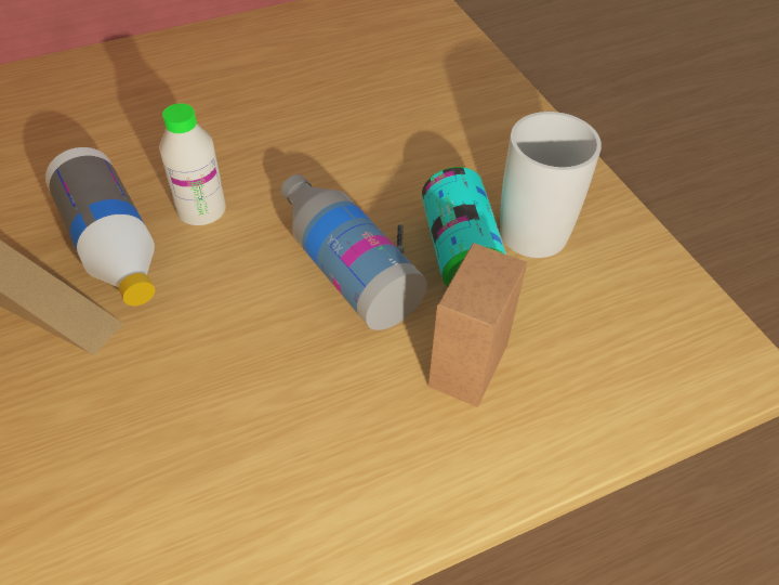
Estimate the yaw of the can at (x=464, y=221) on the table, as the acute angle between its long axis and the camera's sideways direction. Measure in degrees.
81°
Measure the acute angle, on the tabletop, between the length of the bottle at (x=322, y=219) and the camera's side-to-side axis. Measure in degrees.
55°
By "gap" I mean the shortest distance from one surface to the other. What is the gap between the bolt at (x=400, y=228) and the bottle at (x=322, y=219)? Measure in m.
0.024 m
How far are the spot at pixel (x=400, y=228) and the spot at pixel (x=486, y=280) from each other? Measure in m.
0.213 m
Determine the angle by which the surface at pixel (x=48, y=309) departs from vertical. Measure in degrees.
72°
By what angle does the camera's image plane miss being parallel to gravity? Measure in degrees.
51°
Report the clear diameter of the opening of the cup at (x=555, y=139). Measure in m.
0.077 m
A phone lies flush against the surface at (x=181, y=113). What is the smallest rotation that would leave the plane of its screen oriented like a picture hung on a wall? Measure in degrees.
90°
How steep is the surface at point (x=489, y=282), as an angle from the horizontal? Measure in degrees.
0°
